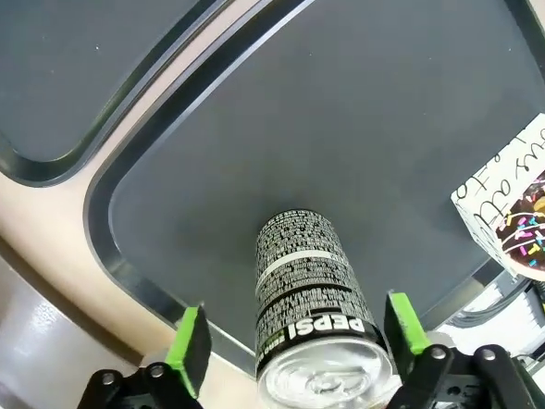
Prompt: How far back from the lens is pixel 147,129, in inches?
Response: 7.3 inches.

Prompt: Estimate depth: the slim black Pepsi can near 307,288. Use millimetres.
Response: I'd estimate 130 millimetres.

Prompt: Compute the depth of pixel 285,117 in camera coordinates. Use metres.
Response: 0.187 metres or so.

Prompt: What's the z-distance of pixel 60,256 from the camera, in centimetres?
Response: Close to 21.6 centimetres.

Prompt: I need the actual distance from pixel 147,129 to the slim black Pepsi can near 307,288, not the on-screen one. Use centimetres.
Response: Around 12.9 centimetres.

